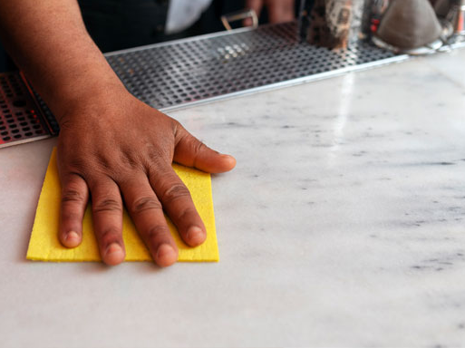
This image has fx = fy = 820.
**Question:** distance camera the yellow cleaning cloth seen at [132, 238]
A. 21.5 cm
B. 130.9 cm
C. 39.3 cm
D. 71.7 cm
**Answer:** D.

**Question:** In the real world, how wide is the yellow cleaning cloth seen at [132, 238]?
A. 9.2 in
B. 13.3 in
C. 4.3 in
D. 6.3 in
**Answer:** D.

